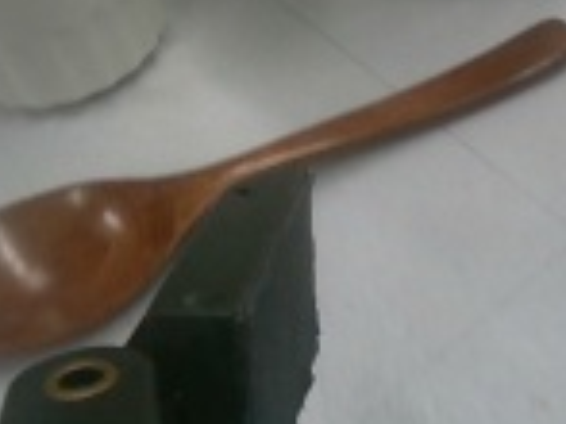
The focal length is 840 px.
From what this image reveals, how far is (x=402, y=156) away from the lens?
21.6cm

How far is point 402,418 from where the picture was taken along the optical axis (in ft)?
0.567

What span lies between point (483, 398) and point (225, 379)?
0.109m

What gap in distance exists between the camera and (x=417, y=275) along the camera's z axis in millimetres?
192

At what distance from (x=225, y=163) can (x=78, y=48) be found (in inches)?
2.02

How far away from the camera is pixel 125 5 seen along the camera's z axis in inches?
9.28

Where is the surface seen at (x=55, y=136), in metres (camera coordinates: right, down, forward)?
(-0.061, -0.021, 0.244)

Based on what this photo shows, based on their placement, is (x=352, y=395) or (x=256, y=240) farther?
(x=352, y=395)

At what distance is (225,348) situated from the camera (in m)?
0.074

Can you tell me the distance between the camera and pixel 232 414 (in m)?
0.076

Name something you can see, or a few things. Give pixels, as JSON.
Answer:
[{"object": "spoon", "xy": [194, 210]}]

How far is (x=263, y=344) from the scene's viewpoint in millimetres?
79

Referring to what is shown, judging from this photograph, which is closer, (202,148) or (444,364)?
(444,364)

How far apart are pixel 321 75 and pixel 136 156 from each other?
5.5cm

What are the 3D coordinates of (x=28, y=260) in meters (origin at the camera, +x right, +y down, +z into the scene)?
(-0.057, 0.011, 0.203)

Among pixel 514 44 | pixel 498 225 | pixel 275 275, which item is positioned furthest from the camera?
pixel 514 44

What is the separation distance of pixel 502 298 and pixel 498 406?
2.6 cm

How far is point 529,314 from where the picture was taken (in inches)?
7.11
